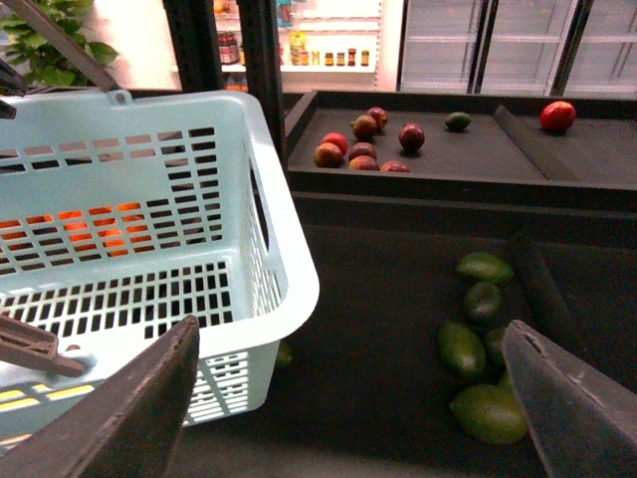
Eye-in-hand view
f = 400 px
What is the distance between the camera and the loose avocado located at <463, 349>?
536 mm.
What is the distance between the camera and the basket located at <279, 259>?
243 mm.
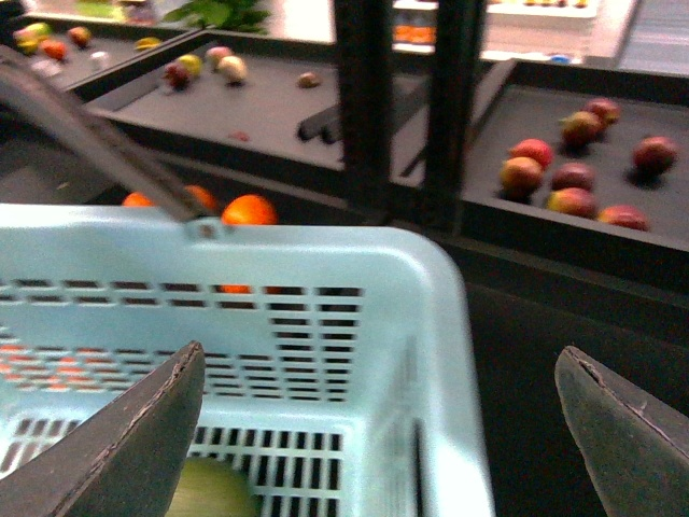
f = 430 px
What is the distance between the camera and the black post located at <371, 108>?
665 mm.
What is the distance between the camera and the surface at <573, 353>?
95 mm.
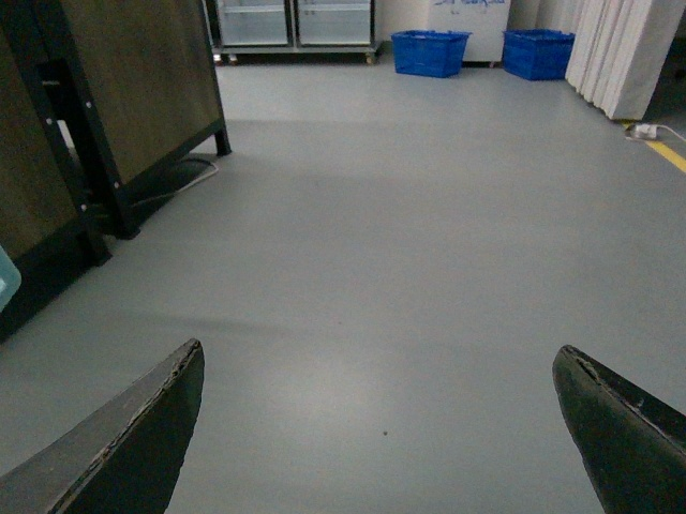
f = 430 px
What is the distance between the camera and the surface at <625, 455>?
77 mm.
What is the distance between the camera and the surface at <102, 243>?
1079 mm.
